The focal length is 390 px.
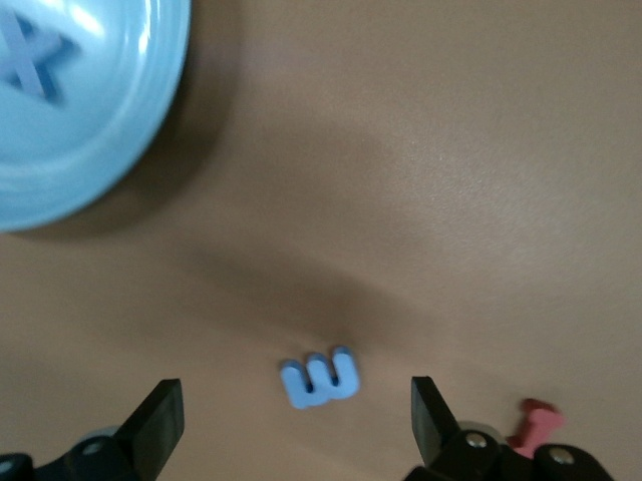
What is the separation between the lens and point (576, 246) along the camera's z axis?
18.2 cm

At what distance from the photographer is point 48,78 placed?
6.88 inches

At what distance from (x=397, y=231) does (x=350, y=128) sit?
0.053m

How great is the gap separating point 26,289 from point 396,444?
0.214 meters

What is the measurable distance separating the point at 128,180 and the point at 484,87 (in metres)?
0.172

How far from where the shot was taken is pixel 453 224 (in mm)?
184

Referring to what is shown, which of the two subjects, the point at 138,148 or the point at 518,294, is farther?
the point at 518,294

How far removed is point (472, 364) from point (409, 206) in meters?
0.087

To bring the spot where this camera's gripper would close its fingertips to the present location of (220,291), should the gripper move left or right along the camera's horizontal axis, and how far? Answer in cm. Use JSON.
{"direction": "left", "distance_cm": 4.2}

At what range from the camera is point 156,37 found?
0.166 meters

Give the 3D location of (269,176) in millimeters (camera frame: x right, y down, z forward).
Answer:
(-26, -31, 185)

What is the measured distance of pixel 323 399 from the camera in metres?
0.198

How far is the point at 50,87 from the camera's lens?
17.5 cm

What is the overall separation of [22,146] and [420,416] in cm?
21.1

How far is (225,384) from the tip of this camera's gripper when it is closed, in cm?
6.2

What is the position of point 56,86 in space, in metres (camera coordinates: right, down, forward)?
(-0.122, -0.071, 0.176)

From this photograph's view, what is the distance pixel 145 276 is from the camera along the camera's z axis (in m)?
0.198

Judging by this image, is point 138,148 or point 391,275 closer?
point 138,148

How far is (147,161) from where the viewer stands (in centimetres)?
18.7

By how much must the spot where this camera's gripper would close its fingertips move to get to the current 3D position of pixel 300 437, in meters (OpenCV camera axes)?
(-0.002, 0.047, 0.047)

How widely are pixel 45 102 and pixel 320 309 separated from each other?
0.161 meters

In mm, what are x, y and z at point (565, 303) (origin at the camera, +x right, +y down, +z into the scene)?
(118, 30, 187)

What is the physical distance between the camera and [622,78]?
16.7 cm

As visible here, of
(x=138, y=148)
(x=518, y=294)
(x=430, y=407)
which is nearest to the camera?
(x=430, y=407)

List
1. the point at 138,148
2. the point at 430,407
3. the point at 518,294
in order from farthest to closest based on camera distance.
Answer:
the point at 518,294, the point at 138,148, the point at 430,407

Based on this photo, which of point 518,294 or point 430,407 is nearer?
point 430,407

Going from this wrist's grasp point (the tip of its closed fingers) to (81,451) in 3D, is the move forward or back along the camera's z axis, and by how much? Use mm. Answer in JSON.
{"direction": "back", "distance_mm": 63}
